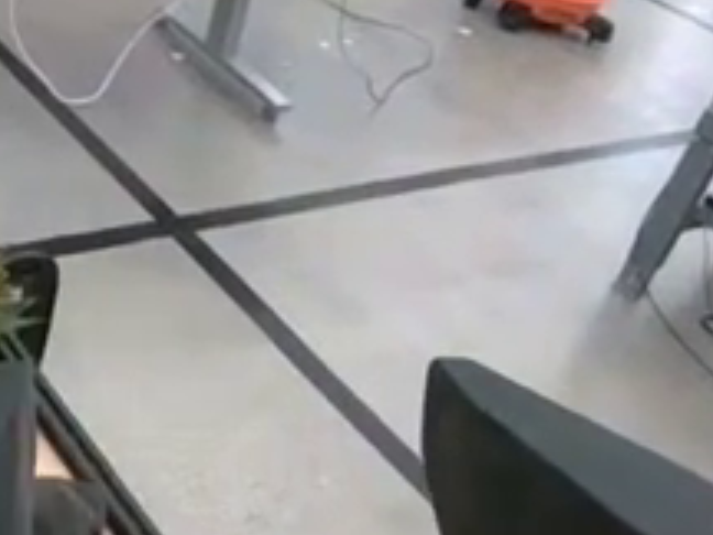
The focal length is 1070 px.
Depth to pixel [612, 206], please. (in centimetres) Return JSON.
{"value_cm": 365}
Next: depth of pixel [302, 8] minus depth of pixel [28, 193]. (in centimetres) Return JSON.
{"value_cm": 169}
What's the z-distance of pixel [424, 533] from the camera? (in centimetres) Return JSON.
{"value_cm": 215}
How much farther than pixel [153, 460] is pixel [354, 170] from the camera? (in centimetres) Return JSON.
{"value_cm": 127}
